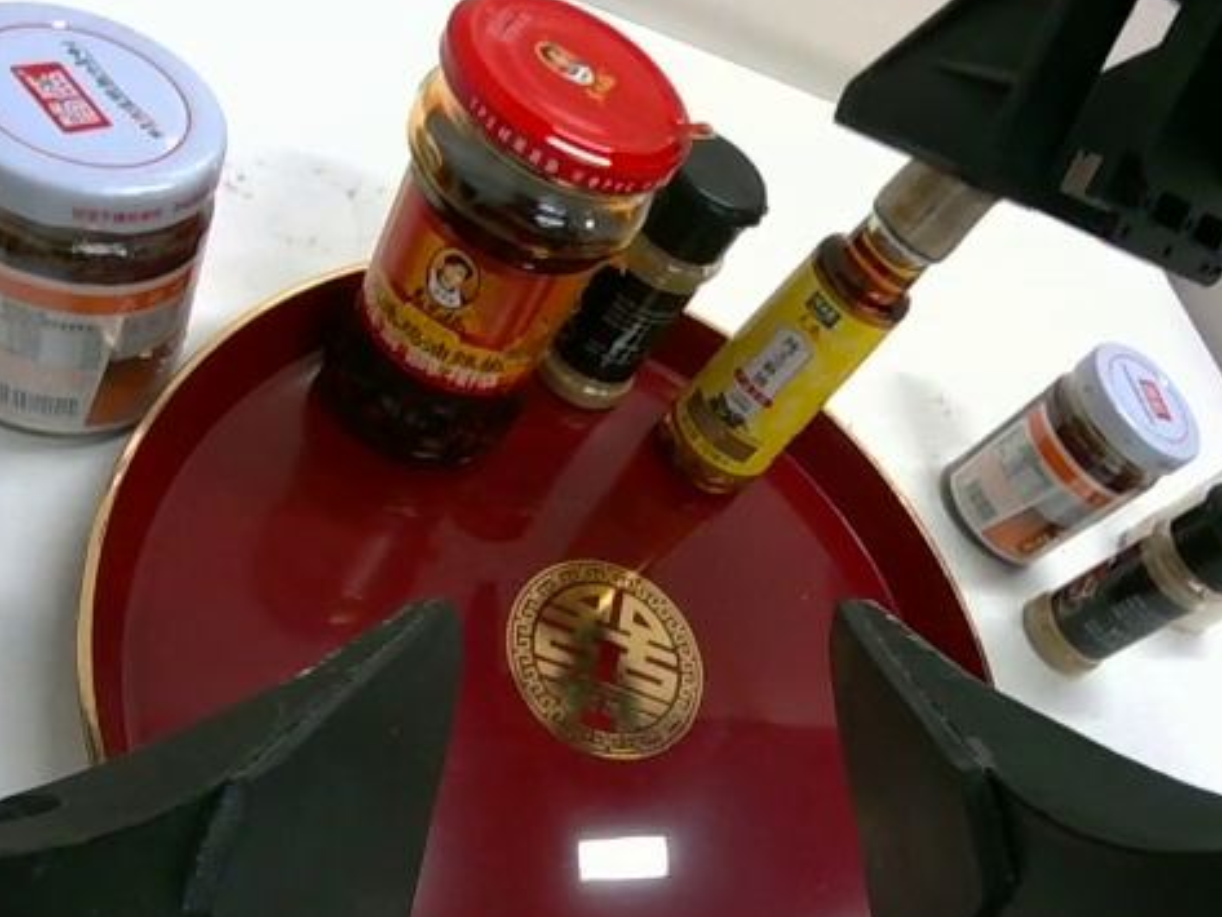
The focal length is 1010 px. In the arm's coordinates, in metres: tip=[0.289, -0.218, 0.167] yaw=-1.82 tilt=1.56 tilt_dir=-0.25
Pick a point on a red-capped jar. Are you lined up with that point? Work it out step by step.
Red-capped jar: at (551, 127)
Where the gripper would land if lowered vertically: (349, 904)
Error right in the image ≈ -0.022 m (as if seen from straight overhead; perspective puts the point's pixel right of the landing spot)
Error up in the image ≈ 0.132 m
Image right, in the arm's axes = (cos(yaw), sin(yaw)) = (cos(-1.82), sin(-1.82)) = (-0.247, -0.969)
Image up, in the arm's axes = (-sin(yaw), cos(yaw)) = (0.969, -0.247)
Move = error right × image right + error up × image up = -0.022 × (-0.247, -0.969) + 0.132 × (0.969, -0.247) = (0.133, -0.011) m
Target = tip + move = (0.289, -0.218) + (0.133, -0.011) = (0.422, -0.229) m
Length of the move = √(0.133² + (-0.011)²) = 0.133 m
Lined up (within 0.02 m)? 0.133 ≥ 0.02, so no
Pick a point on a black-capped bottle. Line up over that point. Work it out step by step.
Black-capped bottle: at (711, 200)
Where the gripper would land if lowered vertically: (349, 904)
Error right in the image ≈ 0.039 m
Error up in the image ≈ 0.185 m
Image right, in the arm's axes = (cos(yaw), sin(yaw)) = (cos(-1.82), sin(-1.82)) = (-0.247, -0.969)
Image up, in the arm's axes = (-sin(yaw), cos(yaw)) = (0.969, -0.247)
Move = error right × image right + error up × image up = 0.039 × (-0.247, -0.969) + 0.185 × (0.969, -0.247) = (0.170, -0.083) m
Target = tip + move = (0.289, -0.218) + (0.170, -0.083) = (0.459, -0.301) m
Length of the move = √(0.170² + (-0.083)²) = 0.189 m
Lined up before the move (within 0.02 m)? 0.189 ≥ 0.02, so no
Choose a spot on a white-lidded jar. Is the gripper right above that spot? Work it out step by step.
White-lidded jar: at (68, 135)
Where the gripper would land if lowered vertically: (349, 904)
Error right in the image ≈ -0.115 m
Error up in the image ≈ 0.118 m
Image right, in the arm's axes = (cos(yaw), sin(yaw)) = (cos(-1.82), sin(-1.82)) = (-0.247, -0.969)
Image up, in the arm's axes = (-sin(yaw), cos(yaw)) = (0.969, -0.247)
Move = error right × image right + error up × image up = -0.115 × (-0.247, -0.969) + 0.118 × (0.969, -0.247) = (0.143, 0.082) m
Target = tip + move = (0.289, -0.218) + (0.143, 0.082) = (0.432, -0.136) m
Length of the move = √(0.143² + 0.082²) = 0.165 m
Lined up (within 0.02 m)? 0.165 ≥ 0.02, so no
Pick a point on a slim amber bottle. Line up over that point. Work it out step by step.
Slim amber bottle: at (740, 412)
Where the gripper would land if lowered vertically: (349, 904)
Error right in the image ≈ 0.088 m
Error up in the image ≈ 0.170 m
Image right, in the arm's axes = (cos(yaw), sin(yaw)) = (cos(-1.82), sin(-1.82)) = (-0.247, -0.969)
Image up, in the arm's axes = (-sin(yaw), cos(yaw)) = (0.969, -0.247)
Move = error right × image right + error up × image up = 0.088 × (-0.247, -0.969) + 0.170 × (0.969, -0.247) = (0.143, -0.127) m
Target = tip + move = (0.289, -0.218) + (0.143, -0.127) = (0.432, -0.345) m
Length of the move = √(0.143² + (-0.127)²) = 0.191 m
Lined up before the move (within 0.02 m)? 0.191 ≥ 0.02, so no
